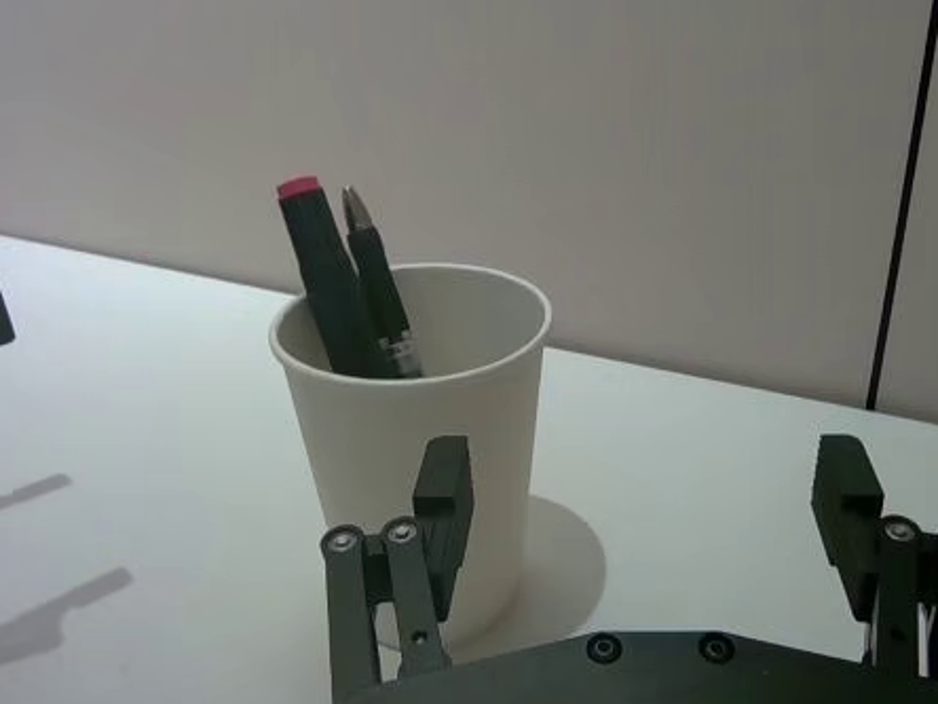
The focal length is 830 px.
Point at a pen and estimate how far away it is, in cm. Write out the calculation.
Position in the image: (336, 297)
Edge pixels: (306, 291), (353, 273)
Size in the image = √((353 − 306)² + (291 − 273)²) = 50 px
Physical size ≈ 1.6 cm
Distance = focal length × physical size / size in the image = 830 × 1.6 / 50 = 26.6 cm
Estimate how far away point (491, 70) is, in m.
0.441
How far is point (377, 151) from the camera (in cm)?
48.7
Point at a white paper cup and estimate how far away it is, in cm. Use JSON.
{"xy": [482, 318], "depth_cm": 30.2}
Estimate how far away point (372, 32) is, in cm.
45.8
